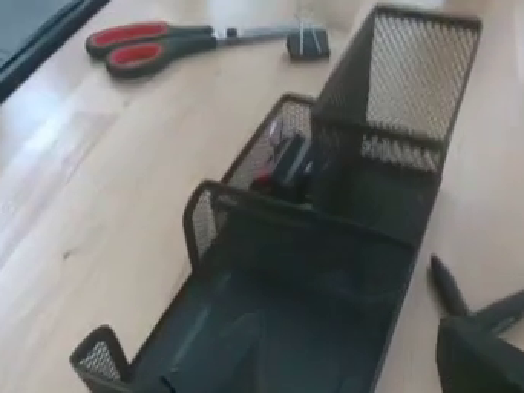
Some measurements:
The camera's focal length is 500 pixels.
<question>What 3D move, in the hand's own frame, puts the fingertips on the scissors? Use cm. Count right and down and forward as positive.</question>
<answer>-14.2, -8.2, 32.3</answer>
